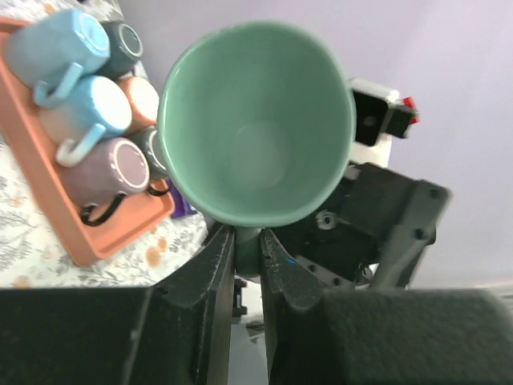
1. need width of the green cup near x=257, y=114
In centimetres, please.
9.0
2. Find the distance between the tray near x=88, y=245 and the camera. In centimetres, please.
42.1
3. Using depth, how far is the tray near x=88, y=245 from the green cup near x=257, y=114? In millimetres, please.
345
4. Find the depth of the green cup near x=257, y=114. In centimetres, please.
18.4
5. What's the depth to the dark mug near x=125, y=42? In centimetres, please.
45.7
